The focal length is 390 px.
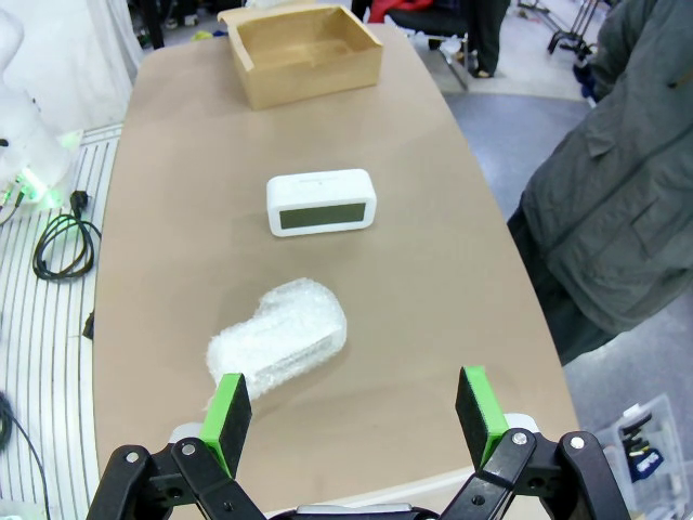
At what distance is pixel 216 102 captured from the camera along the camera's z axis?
643mm

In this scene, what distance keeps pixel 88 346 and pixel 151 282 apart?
8.86 inches

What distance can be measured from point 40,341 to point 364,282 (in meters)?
0.588

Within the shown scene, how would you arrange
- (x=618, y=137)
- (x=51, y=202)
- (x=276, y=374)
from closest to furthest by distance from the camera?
(x=276, y=374), (x=618, y=137), (x=51, y=202)

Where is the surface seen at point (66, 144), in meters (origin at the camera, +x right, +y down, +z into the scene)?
(-0.674, -0.298, 0.744)

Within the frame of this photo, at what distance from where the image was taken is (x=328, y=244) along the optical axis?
1.714 feet

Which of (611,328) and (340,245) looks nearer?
(340,245)

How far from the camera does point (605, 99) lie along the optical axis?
1.672ft

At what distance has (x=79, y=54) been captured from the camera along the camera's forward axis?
1.296 metres

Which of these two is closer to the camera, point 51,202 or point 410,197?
point 410,197

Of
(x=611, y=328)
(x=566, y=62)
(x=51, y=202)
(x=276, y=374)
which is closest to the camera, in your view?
(x=276, y=374)

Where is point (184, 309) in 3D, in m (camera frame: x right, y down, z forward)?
(-0.204, 0.050, 0.465)

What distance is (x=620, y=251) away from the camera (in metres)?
0.506

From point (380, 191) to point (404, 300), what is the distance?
0.173m

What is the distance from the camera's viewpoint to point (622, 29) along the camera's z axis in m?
0.442

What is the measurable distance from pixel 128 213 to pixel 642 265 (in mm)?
778

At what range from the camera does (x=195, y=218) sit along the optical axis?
0.527m

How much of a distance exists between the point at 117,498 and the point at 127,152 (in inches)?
25.77

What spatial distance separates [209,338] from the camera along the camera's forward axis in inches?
17.76

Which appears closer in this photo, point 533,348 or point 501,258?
point 533,348

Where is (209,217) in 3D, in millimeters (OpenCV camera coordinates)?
(-194, -73, 530)

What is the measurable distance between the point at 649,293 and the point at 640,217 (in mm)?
139

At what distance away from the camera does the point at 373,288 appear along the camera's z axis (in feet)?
1.633
